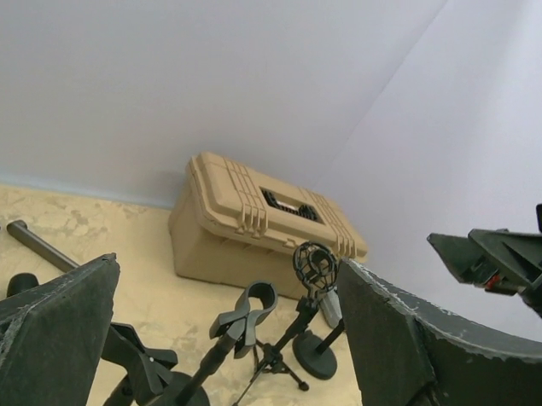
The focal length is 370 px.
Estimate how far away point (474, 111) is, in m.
0.908
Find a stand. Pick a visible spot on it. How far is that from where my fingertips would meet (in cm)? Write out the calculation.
Where the fingertips would meet: pixel (228, 264), depth ≈ 14.8 cm
Stand: pixel (316, 359), depth ≈ 77.6 cm
Forward = object depth - fingertip depth = 77.6 - 14.8 = 62.8 cm
Right of the fingertips ≈ 15.3 cm
Down from the fingertips ≈ 30.5 cm
Straight-line distance = √(forward² + right² + down²) = √(62.8² + 15.3² + 30.5²) = 71.5 cm
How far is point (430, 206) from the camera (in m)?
0.958
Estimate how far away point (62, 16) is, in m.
0.627
